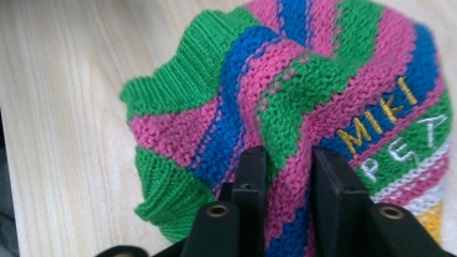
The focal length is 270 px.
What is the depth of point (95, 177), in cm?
15.0
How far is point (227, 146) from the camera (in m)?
0.10
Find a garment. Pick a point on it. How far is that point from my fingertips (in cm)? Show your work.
Where the fingertips would meet: at (282, 168), depth ≈ 11.2 cm
Garment: at (293, 75), depth ≈ 8.2 cm
Forward = object depth - fingertip depth = 8.2 - 11.2 = -3.0 cm
Right of the fingertips ≈ 0.1 cm
Down from the fingertips ≈ -3.0 cm
Total distance = sqrt(forward^2 + right^2 + down^2) = sqrt((-3.0)^2 + 0.1^2 + (-3.0)^2) = 4.2 cm
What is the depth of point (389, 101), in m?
0.09
